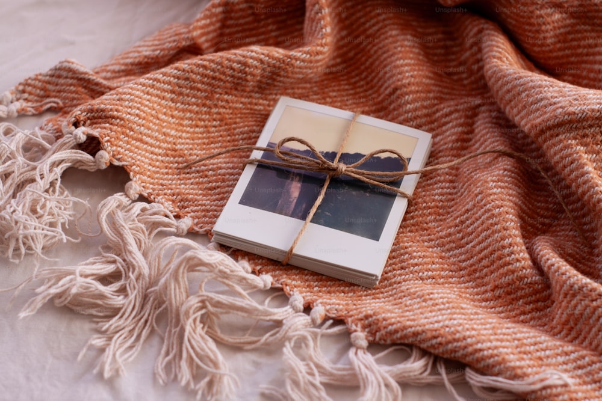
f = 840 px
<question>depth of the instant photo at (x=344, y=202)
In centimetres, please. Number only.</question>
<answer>45.6</answer>
